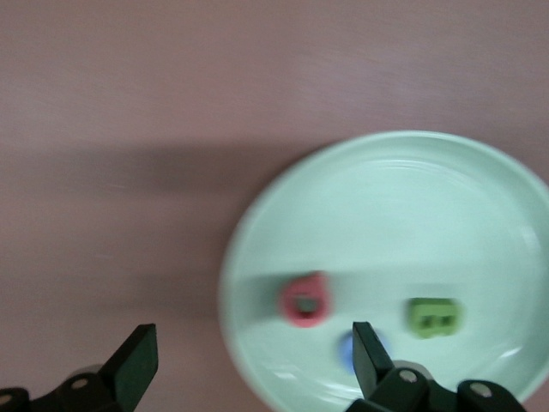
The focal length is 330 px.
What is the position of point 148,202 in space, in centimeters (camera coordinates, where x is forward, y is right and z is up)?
(20.7, -8.0, 0.3)

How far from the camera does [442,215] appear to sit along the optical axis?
0.195 m

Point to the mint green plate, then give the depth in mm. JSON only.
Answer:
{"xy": [481, 172], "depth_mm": 178}

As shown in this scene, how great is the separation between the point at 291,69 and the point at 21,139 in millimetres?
170

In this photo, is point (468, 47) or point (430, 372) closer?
point (468, 47)

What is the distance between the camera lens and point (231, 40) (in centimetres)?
18.4

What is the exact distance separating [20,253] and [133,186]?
0.308ft

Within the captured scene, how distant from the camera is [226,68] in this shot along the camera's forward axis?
187 mm

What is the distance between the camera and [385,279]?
0.206 metres

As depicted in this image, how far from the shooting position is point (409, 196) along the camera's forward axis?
193 mm

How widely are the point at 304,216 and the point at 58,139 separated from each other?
15.7cm

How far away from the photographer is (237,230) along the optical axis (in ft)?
0.680

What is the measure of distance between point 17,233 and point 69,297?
0.177 feet

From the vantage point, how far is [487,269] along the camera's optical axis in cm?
20.0

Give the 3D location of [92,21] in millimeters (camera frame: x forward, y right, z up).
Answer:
(185, -104, 105)

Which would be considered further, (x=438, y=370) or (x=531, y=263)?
(x=438, y=370)

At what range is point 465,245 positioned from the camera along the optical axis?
0.649 feet
